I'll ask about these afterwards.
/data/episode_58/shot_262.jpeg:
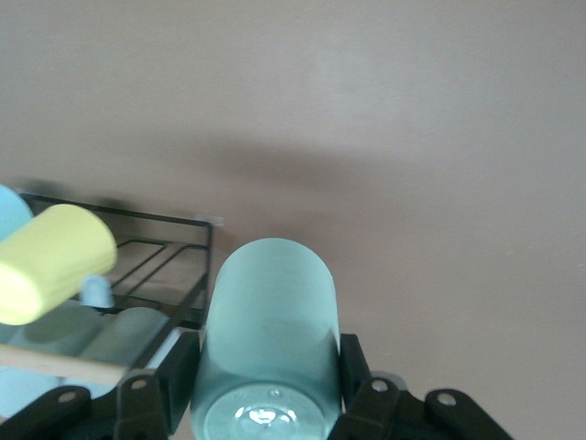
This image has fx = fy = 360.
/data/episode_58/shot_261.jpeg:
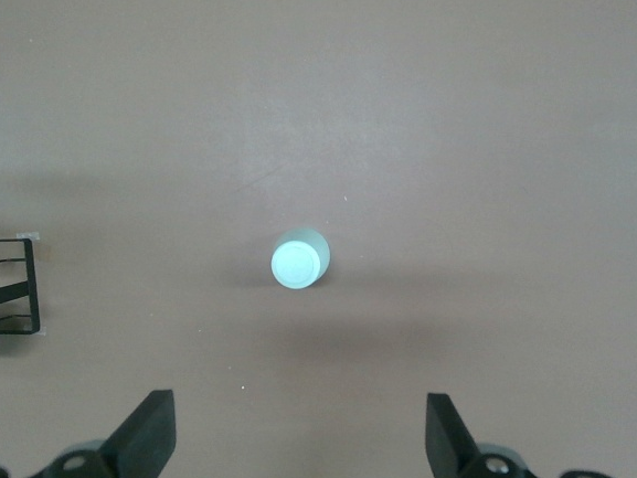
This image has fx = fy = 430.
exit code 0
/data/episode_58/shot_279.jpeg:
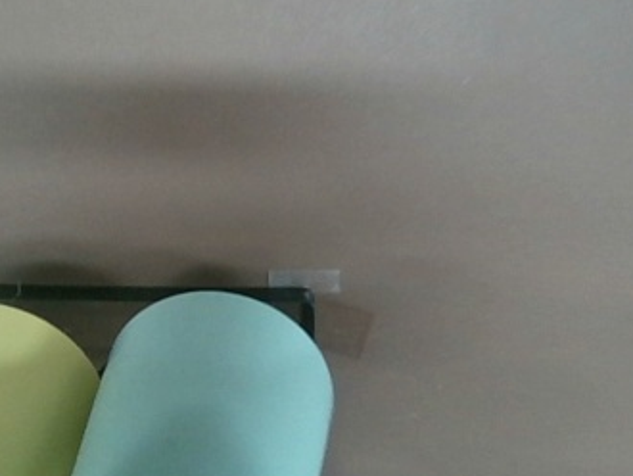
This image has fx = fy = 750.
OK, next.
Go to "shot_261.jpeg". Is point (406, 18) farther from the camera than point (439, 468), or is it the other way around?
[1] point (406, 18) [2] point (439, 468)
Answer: [1]
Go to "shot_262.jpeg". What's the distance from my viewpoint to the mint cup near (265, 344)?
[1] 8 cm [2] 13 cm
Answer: [2]
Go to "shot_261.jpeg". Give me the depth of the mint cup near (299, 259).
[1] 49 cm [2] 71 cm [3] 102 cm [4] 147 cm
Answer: [1]
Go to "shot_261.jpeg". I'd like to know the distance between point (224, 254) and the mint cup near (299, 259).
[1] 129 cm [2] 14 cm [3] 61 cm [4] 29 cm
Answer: [2]
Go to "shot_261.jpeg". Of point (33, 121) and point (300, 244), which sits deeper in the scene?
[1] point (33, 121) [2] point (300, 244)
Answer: [1]
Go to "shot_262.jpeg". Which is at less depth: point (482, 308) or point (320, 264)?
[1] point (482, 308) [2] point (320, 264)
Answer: [2]
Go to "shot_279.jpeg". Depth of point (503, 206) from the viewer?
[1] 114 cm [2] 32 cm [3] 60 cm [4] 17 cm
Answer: [2]
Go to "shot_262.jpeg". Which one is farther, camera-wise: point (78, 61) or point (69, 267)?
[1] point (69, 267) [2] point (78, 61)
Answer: [2]
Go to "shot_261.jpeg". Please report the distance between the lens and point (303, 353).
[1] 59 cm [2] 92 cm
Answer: [1]
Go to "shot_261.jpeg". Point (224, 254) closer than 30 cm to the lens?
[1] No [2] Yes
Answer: [1]
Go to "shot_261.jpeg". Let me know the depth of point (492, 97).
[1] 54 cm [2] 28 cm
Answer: [1]
